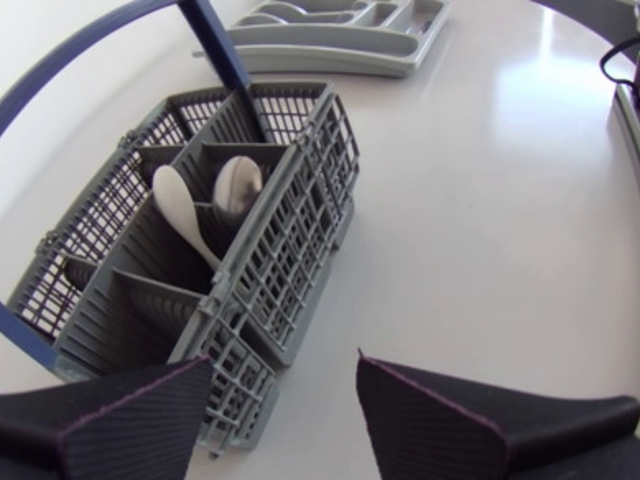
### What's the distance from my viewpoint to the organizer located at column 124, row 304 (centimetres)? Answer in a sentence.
The camera sees the organizer located at column 124, row 304 at a depth of 19.7cm.

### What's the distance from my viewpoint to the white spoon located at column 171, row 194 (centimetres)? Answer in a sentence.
The camera sees the white spoon located at column 171, row 194 at a depth of 19.3cm.

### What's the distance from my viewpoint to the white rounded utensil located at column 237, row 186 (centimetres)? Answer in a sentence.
The camera sees the white rounded utensil located at column 237, row 186 at a depth of 18.0cm.

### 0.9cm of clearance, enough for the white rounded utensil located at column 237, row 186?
No.

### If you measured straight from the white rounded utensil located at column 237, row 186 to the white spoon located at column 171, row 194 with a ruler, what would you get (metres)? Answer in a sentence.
Between the white rounded utensil located at column 237, row 186 and the white spoon located at column 171, row 194, the distance is 0.040m.

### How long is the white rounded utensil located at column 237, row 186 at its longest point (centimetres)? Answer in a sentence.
The true length of the white rounded utensil located at column 237, row 186, not its pixel size, is 3.4cm.

